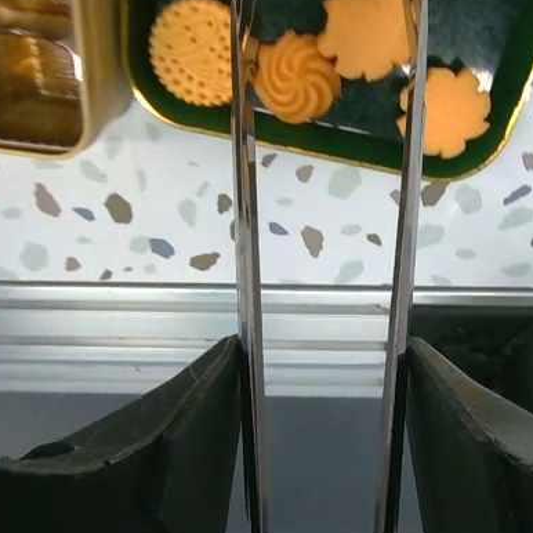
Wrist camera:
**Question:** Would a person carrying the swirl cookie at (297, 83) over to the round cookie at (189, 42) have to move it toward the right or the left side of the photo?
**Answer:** Left

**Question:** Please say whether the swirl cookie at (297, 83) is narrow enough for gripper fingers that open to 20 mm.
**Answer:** No

